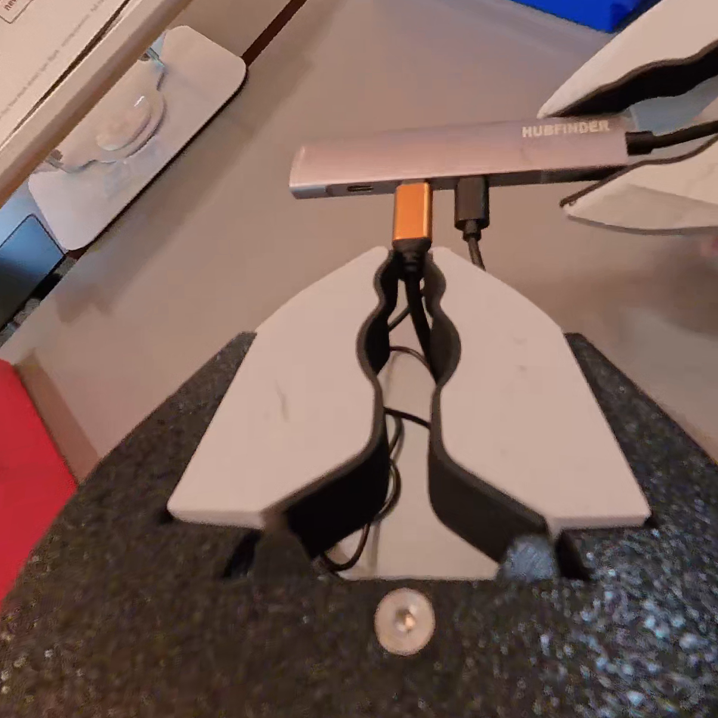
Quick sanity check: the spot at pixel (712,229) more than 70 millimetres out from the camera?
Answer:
Yes
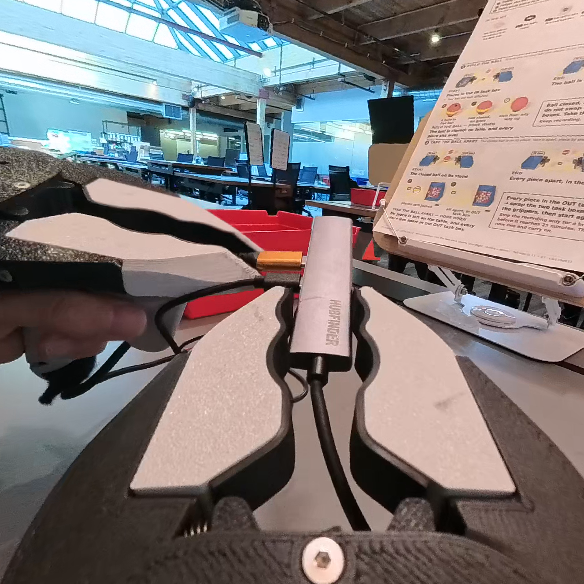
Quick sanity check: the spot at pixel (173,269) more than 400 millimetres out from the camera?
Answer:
No
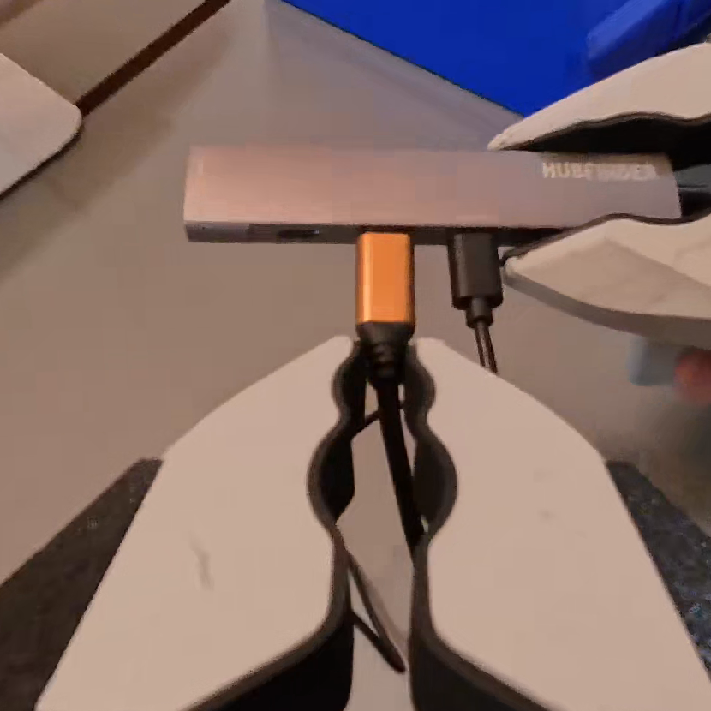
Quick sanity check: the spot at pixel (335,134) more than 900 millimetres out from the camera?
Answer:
No
